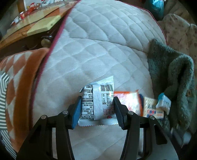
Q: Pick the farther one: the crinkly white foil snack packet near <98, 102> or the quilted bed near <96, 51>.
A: quilted bed
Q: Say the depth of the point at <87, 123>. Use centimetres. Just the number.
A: 9.9
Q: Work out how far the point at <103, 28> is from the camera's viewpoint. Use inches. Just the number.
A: 8.9
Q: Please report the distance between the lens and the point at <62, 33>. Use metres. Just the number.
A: 0.219
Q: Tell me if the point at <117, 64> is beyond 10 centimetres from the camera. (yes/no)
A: Yes
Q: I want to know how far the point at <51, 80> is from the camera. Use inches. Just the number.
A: 6.4
